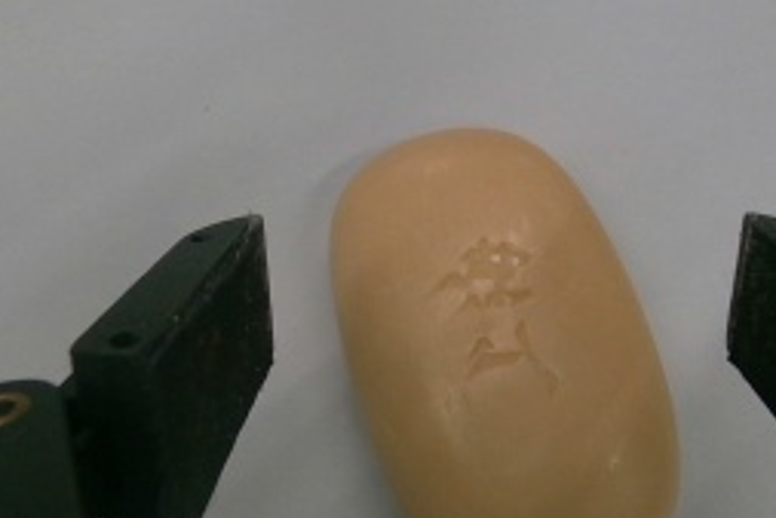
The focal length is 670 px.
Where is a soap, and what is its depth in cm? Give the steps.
Location: (501, 354)
Endpoints: (364, 408), (643, 315)
Size in pixels = √((643 − 364)² + (408 − 315)²) = 294 px
Actual size ≈ 5.6 cm
Distance = focal length × actual size / size in pixels = 670 × 5.6 / 294 = 12.8 cm
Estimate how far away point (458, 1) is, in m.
0.18
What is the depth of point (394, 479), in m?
0.12
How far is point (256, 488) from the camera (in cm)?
13.3
